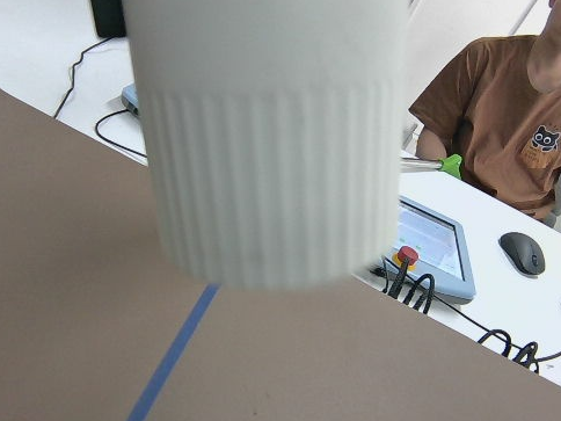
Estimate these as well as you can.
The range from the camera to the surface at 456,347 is 0.555 m.
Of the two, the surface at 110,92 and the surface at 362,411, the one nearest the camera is the surface at 362,411.
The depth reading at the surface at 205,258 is 0.151 m.
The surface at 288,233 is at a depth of 0.144 m.
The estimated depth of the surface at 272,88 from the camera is 0.125 m.
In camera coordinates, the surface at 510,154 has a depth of 1.454 m.
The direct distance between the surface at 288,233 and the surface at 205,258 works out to 0.025 m.
